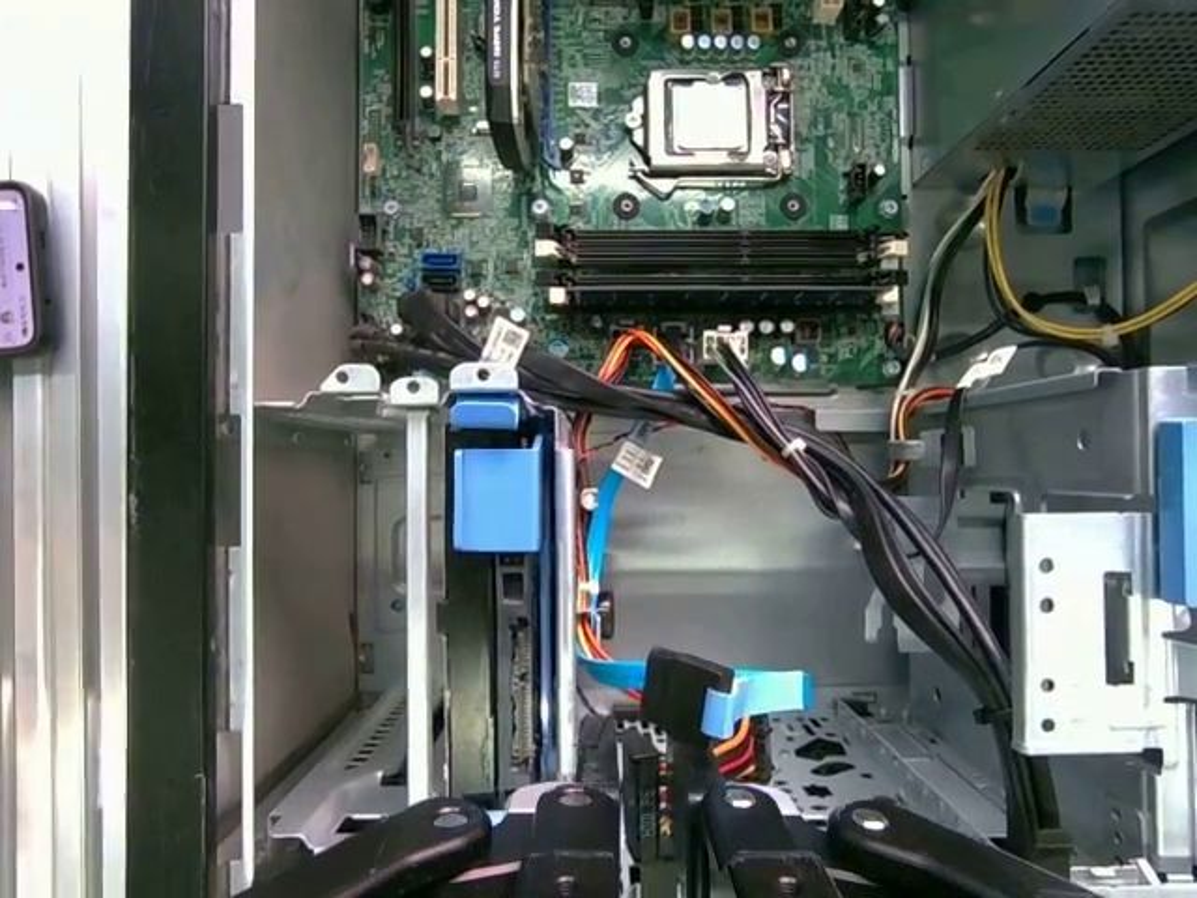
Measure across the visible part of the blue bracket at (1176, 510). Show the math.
True size ~ 4.4 cm
Endpoints: (1176, 421), (1176, 603)
Apparent size = 603 - 421 = 182 px
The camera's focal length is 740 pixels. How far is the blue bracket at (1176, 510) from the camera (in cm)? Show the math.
Depth = focal length * true size / apparent size = 740 * 4.4 / 182 = 17.9 cm
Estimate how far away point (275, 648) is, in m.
0.24
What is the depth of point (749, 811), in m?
0.11
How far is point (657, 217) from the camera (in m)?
0.33
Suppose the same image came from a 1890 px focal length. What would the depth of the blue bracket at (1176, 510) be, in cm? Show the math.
Depth = focal length * true size / apparent size = 1890 * 4.4 / 182 = 45.7 cm
